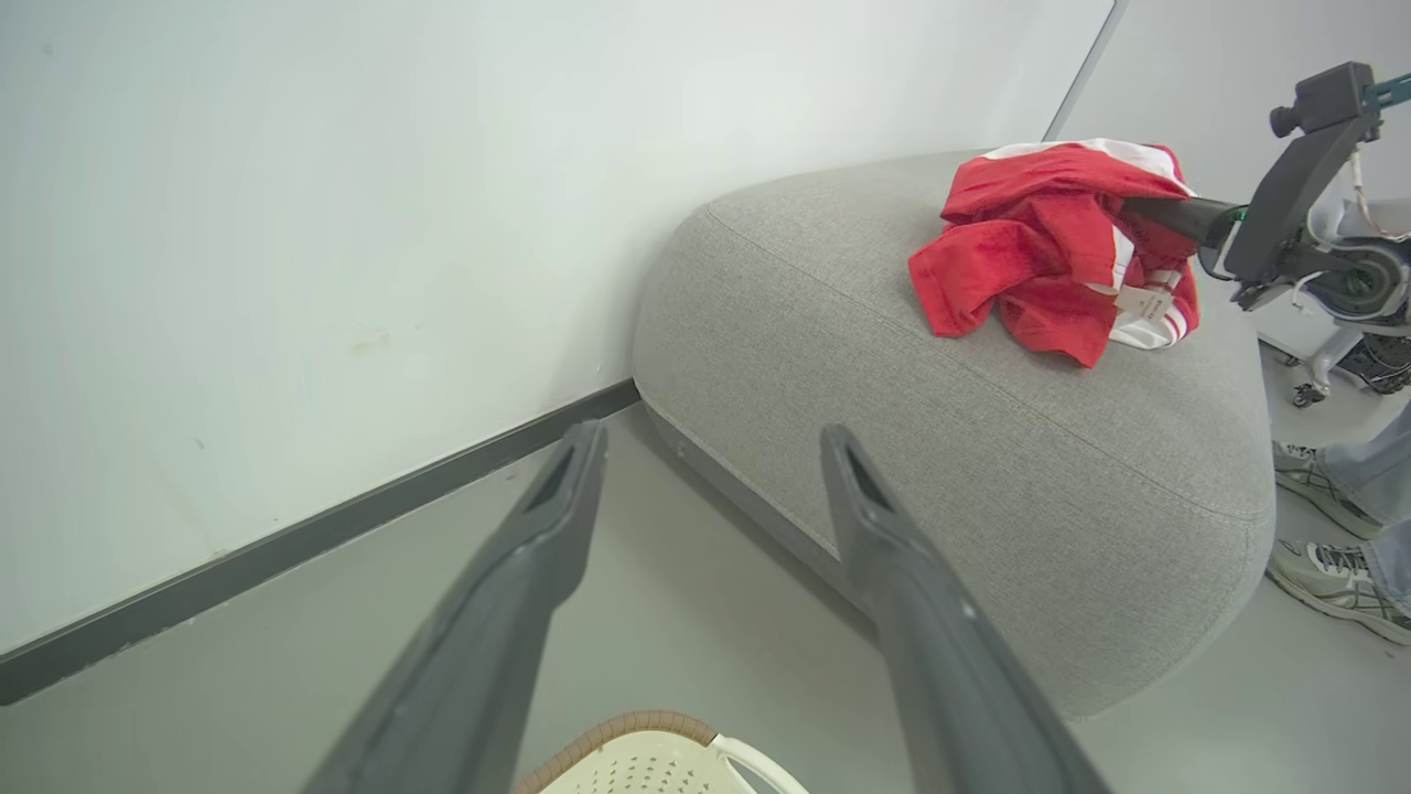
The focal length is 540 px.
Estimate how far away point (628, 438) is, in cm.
69.7
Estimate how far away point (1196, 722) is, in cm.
57.5
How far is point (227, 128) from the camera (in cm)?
28.2
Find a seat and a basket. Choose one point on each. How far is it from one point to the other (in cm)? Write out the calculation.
Seat: pixel (991, 462), depth ~ 38.1 cm
Basket: pixel (652, 760), depth ~ 35.4 cm
Difference across the image ~ 31.0 cm
Depth difference = 38.1 - 35.4 = 2.7 cm
Distance = sqrt(difference across the image**2 + depth difference**2) = sqrt(31.0**2 + 2.7**2) = 31.1 cm
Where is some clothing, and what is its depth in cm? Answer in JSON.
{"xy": [1037, 255], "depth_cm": 37.2}
